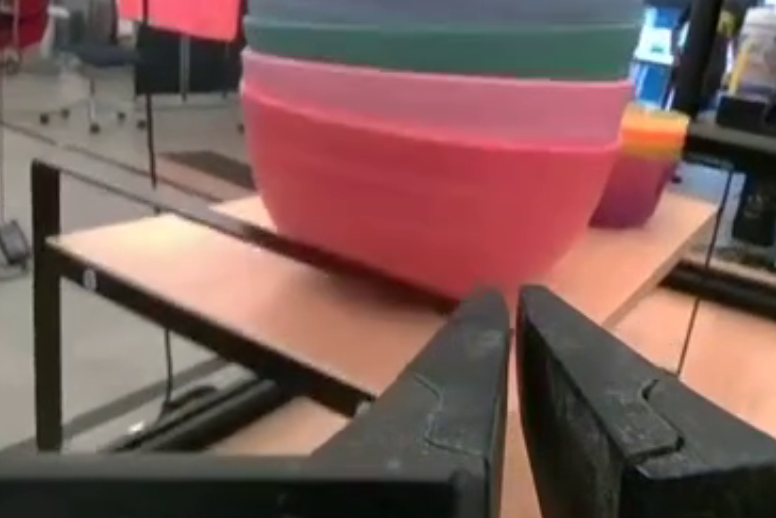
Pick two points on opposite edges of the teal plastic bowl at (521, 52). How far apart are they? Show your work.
Actual span ≈ 12.3 cm
Opposite edges: (247, 46), (631, 52)
Span in the image = √((631 − 247)² + (52 − 46)²) = 384 px
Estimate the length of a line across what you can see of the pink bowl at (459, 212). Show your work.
Actual span ≈ 11.7 cm
Opposite edges: (257, 176), (584, 225)
Span in the image = √((584 − 257)² + (225 − 176)²) = 331 px
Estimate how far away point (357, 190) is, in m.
0.213
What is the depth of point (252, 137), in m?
0.229
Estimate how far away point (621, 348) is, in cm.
8.4
